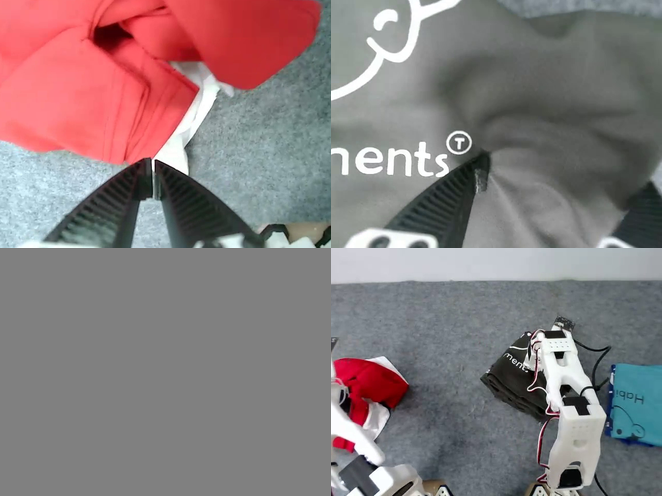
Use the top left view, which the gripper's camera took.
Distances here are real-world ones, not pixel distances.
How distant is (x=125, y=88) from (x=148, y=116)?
32mm

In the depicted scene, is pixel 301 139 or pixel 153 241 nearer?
pixel 301 139

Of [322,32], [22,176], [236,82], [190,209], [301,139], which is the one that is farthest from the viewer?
[22,176]

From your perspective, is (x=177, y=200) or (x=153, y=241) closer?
(x=177, y=200)

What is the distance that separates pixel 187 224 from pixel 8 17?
0.452ft

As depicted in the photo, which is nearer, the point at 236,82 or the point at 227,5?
the point at 227,5

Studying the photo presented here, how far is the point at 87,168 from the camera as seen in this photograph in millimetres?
238

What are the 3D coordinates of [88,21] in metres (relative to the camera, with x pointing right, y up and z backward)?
(-0.037, 0.049, -0.124)

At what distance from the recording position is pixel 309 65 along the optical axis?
19.7cm

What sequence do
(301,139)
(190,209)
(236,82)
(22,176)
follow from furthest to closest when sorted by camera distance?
(22,176), (301,139), (236,82), (190,209)

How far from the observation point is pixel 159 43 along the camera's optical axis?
130 millimetres

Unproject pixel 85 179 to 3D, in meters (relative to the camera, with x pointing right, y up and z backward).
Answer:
(-0.073, -0.051, -0.242)

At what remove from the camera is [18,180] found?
0.246 metres

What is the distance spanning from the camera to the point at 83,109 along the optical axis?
0.522 ft

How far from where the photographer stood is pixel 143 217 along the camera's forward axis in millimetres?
252

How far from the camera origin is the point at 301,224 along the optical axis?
0.245 metres

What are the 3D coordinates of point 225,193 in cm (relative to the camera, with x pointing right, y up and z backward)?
(5.4, -6.3, -23.7)

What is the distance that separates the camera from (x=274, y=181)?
0.230m

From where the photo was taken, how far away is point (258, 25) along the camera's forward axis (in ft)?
0.384

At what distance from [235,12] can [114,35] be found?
2.61 inches

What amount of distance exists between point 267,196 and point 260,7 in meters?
0.175

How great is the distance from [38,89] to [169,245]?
19.4cm

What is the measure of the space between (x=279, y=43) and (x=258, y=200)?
0.519 feet
